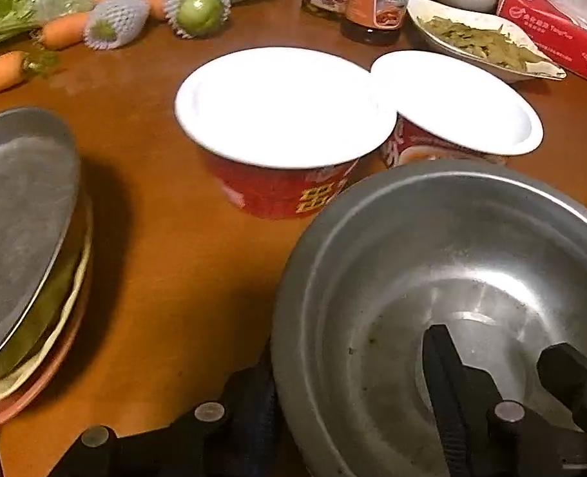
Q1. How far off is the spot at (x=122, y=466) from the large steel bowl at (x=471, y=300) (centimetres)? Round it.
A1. ~14 cm

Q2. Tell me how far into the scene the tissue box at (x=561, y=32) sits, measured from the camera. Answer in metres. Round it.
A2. ~0.37 m

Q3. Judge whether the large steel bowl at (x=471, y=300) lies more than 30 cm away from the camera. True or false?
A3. false

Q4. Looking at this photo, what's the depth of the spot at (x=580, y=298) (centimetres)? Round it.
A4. ~13 cm

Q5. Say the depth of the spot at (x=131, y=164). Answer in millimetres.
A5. ~228 mm

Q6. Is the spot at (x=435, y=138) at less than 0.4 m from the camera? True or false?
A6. true

